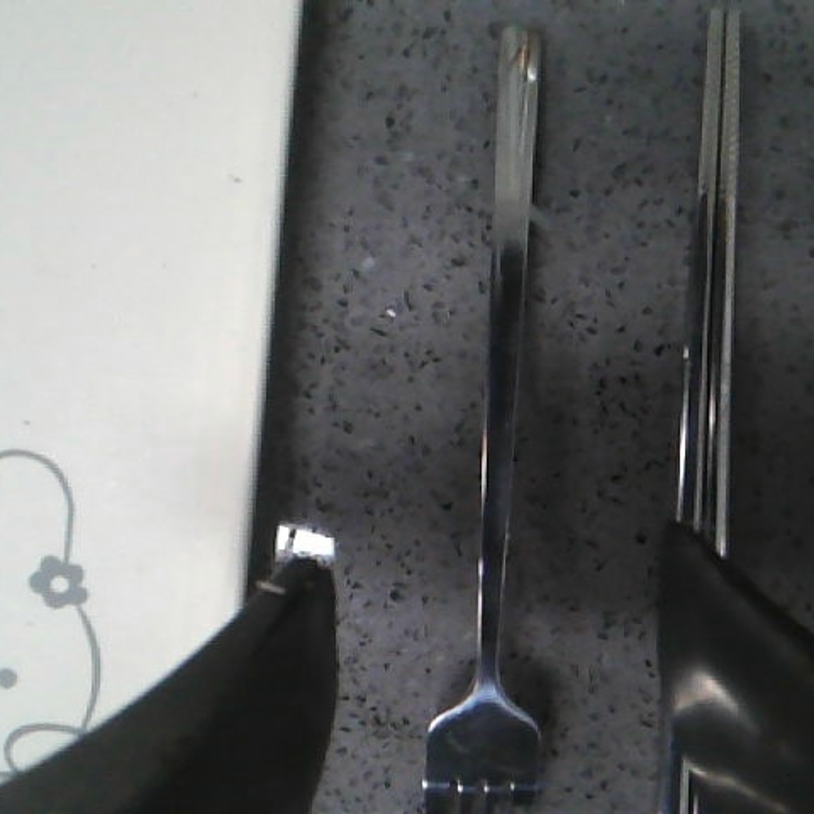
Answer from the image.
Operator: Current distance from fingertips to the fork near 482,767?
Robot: My estimate: 8.4 centimeters.
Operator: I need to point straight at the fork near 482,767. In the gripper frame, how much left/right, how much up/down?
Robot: Go 0.4 centimeters to the left and 7.1 centimeters down.
